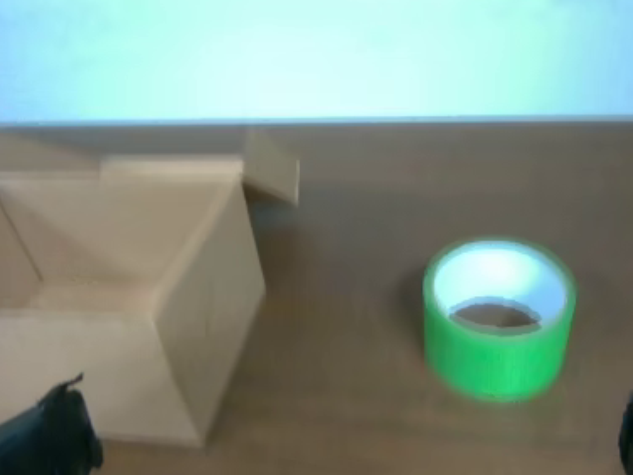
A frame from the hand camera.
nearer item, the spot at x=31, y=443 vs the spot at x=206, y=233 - The spot at x=31, y=443.
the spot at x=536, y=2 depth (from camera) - 528 millimeters.
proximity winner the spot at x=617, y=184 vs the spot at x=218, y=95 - The spot at x=617, y=184.
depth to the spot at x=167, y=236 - 412 millimeters.
